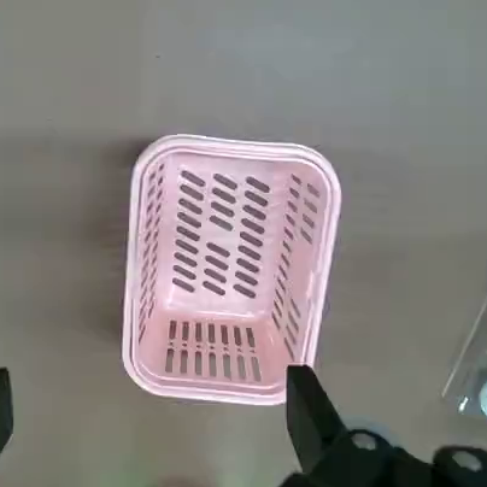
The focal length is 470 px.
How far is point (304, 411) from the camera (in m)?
0.114
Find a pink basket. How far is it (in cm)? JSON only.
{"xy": [234, 217], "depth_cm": 60.7}
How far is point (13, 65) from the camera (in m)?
0.575
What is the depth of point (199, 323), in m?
0.618
